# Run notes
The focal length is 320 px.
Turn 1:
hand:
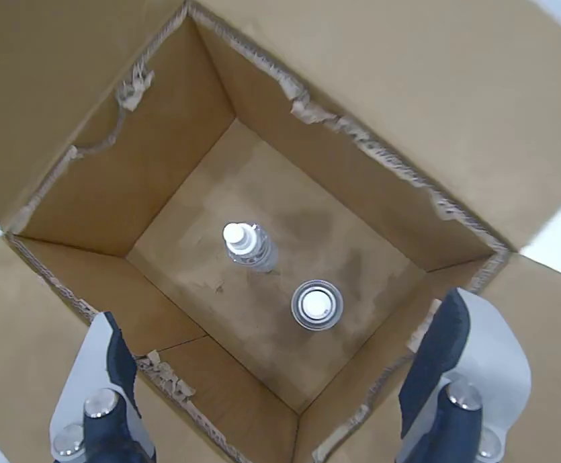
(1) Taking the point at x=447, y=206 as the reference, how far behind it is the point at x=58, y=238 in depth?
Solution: approx. 0.077 meters
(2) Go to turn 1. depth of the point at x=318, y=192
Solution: approx. 0.382 meters
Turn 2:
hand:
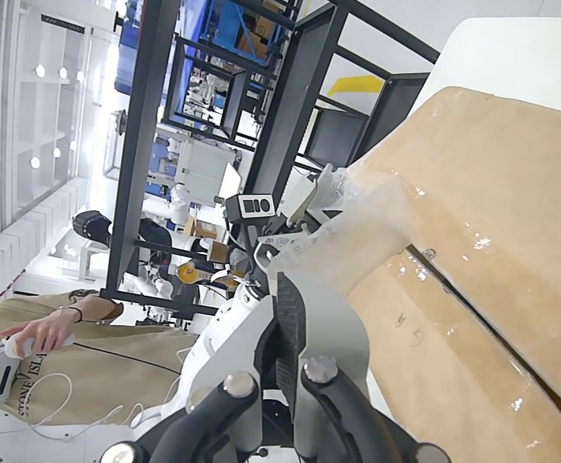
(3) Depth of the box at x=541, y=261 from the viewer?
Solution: approx. 0.179 meters
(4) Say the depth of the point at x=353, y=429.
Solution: approx. 0.065 meters
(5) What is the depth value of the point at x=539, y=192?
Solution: approx. 0.193 meters
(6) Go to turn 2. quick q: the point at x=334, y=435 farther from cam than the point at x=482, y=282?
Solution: nope
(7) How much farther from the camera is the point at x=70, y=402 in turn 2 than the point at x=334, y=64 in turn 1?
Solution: 0.518 meters
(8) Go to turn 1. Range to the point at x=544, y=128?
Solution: approx. 0.206 meters
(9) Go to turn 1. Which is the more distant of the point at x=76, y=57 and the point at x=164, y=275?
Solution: the point at x=164, y=275
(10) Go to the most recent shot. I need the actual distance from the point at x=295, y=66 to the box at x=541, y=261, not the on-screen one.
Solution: approx. 0.829 meters
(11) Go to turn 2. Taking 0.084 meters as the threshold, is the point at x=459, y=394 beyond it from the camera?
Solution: yep
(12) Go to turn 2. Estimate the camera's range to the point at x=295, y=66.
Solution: approx. 0.876 meters
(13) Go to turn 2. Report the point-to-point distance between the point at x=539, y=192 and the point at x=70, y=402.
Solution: approx. 0.988 meters
